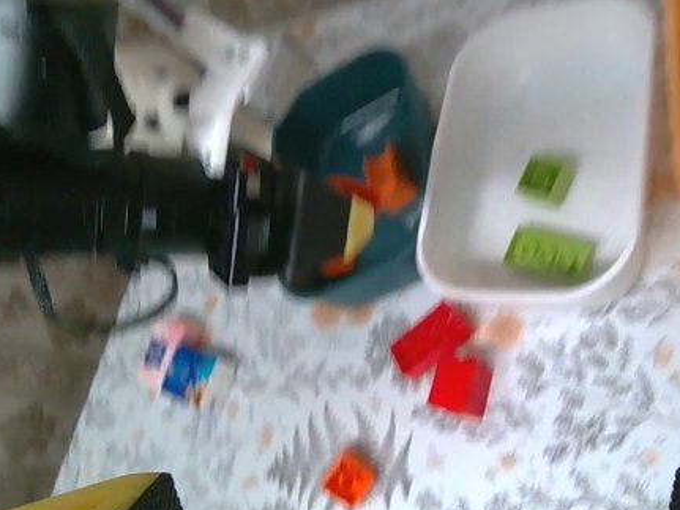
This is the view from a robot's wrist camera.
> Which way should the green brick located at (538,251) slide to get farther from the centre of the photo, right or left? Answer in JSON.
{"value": "right"}
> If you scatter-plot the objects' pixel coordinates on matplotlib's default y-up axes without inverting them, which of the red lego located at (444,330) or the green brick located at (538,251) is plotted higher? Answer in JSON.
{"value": "the red lego"}
